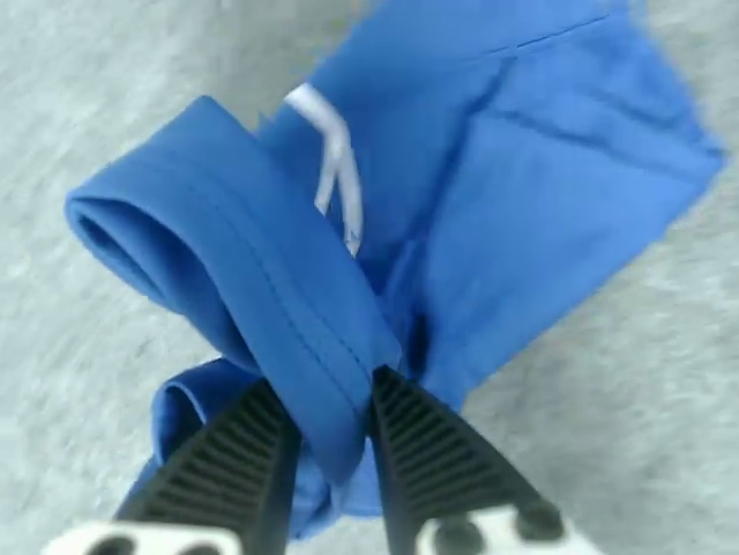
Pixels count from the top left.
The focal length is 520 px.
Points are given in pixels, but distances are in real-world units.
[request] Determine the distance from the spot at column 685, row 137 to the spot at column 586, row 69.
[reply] ~40 mm
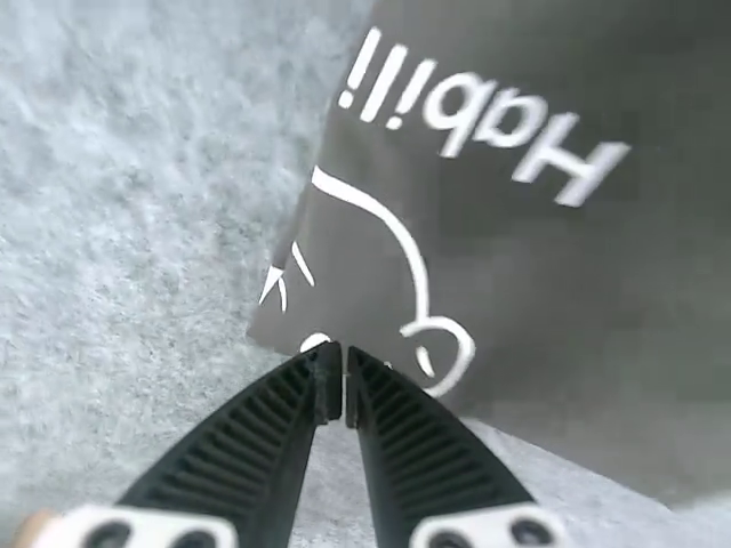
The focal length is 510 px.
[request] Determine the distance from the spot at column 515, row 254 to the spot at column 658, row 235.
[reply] ~36 mm
